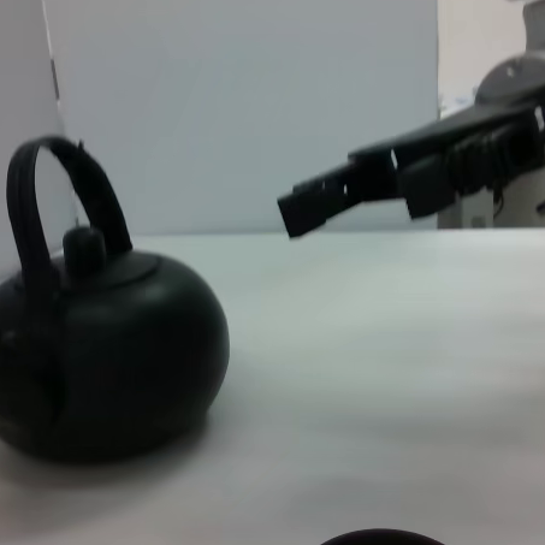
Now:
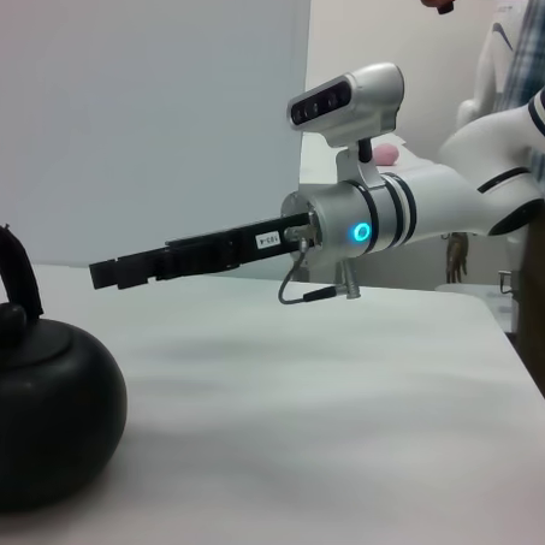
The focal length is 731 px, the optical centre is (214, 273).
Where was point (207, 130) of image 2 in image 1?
[325, 70]
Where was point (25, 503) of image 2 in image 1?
[110, 452]
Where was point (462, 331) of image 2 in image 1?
out of view
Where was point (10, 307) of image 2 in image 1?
[86, 232]
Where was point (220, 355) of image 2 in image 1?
[349, 306]
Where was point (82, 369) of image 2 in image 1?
[171, 293]
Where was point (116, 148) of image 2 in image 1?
[227, 102]
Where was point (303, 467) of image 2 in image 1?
[455, 416]
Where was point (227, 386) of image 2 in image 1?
[358, 336]
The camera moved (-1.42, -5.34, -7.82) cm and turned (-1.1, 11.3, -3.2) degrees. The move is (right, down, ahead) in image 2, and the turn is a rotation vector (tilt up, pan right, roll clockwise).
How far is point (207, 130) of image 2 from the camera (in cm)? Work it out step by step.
Same point in image 1: (325, 70)
Lens distortion: small
Without the rotation = (325, 70) rotated by (1.1, -11.3, 3.2) degrees = (192, 60)
Disparity in y = 60 - 130 = -70 px
Pixels from centre = 60 - 273 = -213 px
Depth = (focal length * move down - pixels from centre * move ahead) / disparity = (731 * (-5.34) - (-213) * (-7.82)) / (-70) = (-3903.54 - 1665.66) / (-70) = -5569.2 / (-70) = 79.6 cm
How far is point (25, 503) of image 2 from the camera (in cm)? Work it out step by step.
Same point in image 1: (110, 452)
Lens distortion: small
Without the rotation = (110, 452) rotated by (1.1, -11.3, 3.2) degrees = (-53, 435)
Disparity in x = -53 - 25 = -78 px
Pixels from centre = -53 - 214 = -267 px
Depth = (focal length * move right - pixels from centre * move ahead) / disparity = (731 * (-1.42) - (-267) * (-7.82)) / (-78) = (-1038.02 - 2087.94) / (-78) = -3125.96 / (-78) = 40.1 cm
